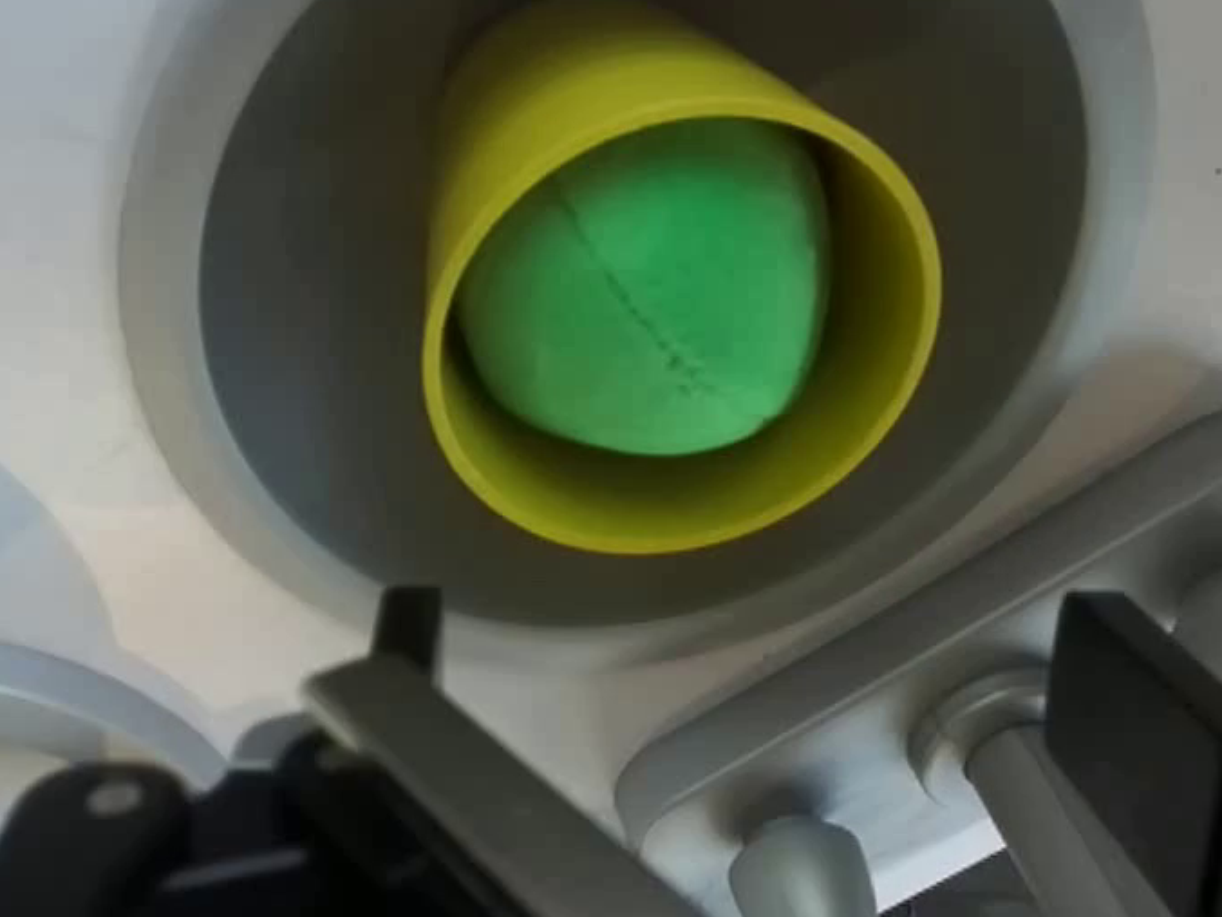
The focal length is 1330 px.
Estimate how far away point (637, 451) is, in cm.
20.1
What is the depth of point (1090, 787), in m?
0.16
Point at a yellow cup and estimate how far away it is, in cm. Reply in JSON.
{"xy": [586, 71], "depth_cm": 17.3}
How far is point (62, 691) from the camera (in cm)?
23.4
